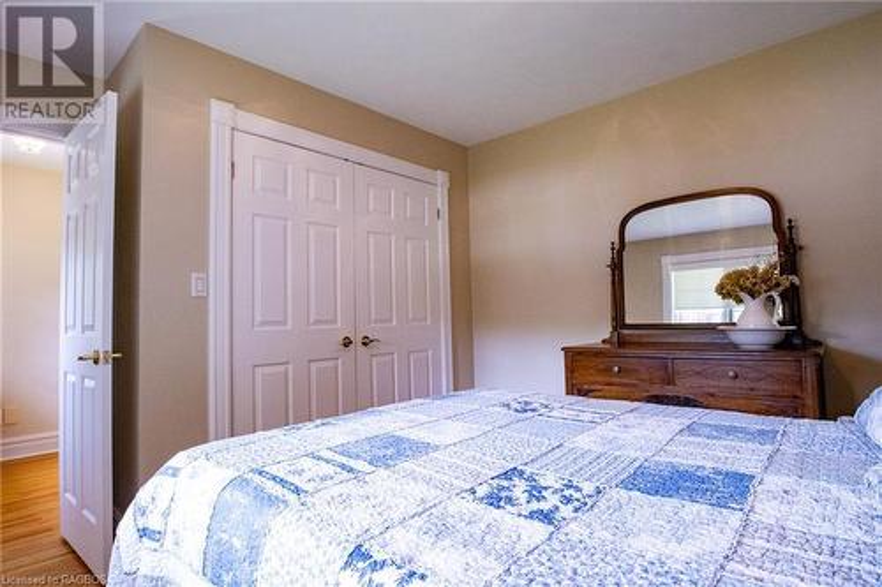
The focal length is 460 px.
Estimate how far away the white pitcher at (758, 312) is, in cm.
217.8
